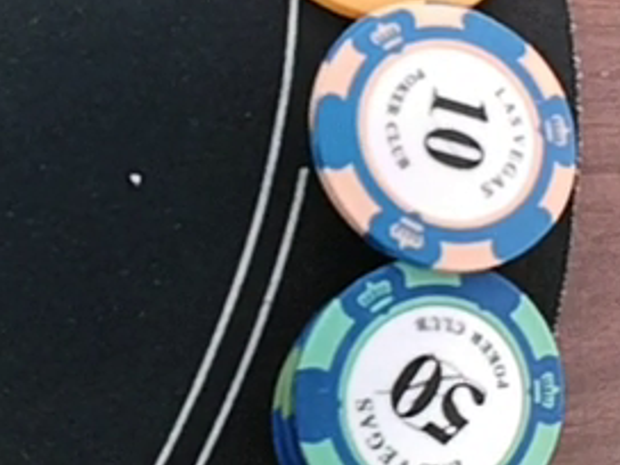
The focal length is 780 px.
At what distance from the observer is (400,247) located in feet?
0.341

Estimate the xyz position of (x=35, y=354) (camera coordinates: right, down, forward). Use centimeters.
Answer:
(-4.0, 1.8, 10.6)

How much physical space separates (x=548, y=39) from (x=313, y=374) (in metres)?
0.072

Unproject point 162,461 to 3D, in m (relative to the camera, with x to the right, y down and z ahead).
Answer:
(-0.021, 0.033, 0.106)

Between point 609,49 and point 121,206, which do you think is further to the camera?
point 609,49

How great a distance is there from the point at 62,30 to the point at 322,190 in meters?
0.048

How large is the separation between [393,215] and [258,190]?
2.3cm

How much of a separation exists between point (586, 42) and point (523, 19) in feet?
0.049

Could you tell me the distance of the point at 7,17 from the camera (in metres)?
0.115

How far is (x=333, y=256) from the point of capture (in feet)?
0.381

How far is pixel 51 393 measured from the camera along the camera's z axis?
106 millimetres

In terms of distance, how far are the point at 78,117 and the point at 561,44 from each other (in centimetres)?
8.3

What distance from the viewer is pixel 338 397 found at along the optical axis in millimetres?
102

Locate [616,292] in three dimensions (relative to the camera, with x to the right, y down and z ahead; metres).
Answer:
(0.053, 0.010, 0.126)

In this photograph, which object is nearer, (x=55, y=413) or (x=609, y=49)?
(x=55, y=413)

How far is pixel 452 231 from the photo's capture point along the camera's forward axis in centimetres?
10.6

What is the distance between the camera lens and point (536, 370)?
0.354 feet

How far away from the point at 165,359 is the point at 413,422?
0.036 m

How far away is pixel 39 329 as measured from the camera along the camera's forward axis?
0.107m

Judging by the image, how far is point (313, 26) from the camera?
0.122 m
